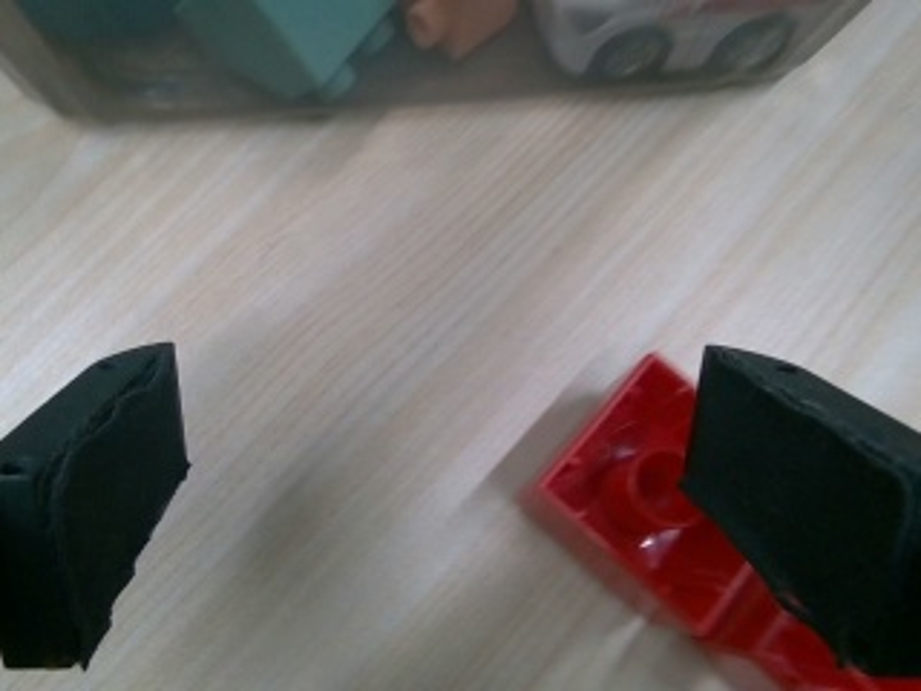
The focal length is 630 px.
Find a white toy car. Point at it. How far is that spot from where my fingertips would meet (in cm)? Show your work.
Where the fingertips would meet: pixel (432, 387), depth: about 11.4 cm
White toy car: pixel (614, 38), depth: about 13.7 cm
Forward = object depth - fingertip depth = 13.7 - 11.4 = 2.3 cm
Right of the fingertips: about 4.2 cm
Down from the fingertips: about -7.5 cm
Straight-line distance = sqrt(forward^2 + right^2 + down^2) = sqrt(2.3^2 + 4.2^2 + (-7.5)^2) = 8.9 cm
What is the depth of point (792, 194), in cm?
14.2
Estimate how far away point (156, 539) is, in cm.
11.9
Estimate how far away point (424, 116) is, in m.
0.150
